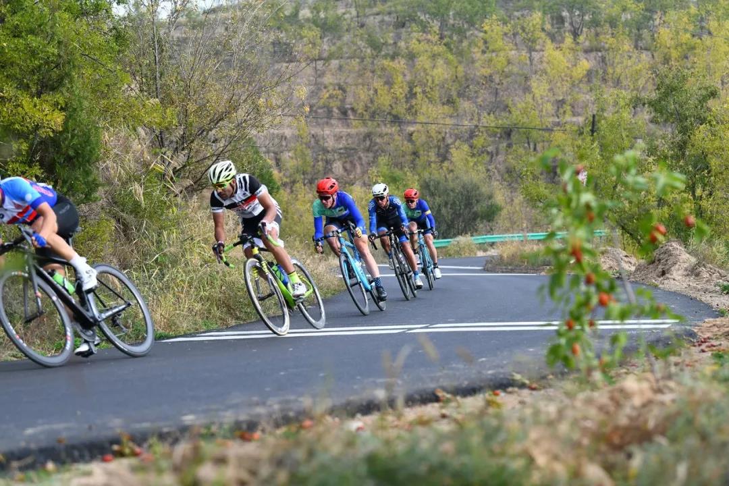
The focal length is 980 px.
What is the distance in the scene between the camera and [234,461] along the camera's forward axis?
3.59 metres

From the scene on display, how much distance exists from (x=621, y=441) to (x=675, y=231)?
70.4 feet

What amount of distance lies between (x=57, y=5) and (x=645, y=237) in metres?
9.58

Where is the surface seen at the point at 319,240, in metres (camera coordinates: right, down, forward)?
(-0.61, -0.03, 13.23)

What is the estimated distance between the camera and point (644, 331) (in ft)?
30.7

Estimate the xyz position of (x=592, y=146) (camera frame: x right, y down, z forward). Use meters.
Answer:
(6.92, -2.91, 29.59)

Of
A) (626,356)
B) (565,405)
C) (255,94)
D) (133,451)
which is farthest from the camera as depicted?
(255,94)

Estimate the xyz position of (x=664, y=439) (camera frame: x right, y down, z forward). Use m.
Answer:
(1.22, 0.80, 3.98)

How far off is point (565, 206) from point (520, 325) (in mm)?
6191

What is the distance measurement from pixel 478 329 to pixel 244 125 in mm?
8693

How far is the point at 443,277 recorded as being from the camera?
973 inches

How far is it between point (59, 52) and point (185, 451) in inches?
369

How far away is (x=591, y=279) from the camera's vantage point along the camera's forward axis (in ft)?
16.1

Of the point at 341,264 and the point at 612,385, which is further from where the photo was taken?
the point at 341,264

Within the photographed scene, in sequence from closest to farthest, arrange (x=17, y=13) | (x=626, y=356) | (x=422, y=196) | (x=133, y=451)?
(x=133, y=451) → (x=626, y=356) → (x=17, y=13) → (x=422, y=196)

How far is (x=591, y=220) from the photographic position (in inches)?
189

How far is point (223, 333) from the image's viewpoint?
11.7 metres

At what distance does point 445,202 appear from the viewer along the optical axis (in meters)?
57.7

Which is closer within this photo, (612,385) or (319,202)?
(612,385)

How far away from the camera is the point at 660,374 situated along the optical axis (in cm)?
589

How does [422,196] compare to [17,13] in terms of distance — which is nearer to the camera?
[17,13]

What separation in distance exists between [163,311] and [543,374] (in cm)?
664

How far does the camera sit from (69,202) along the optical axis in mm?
9234
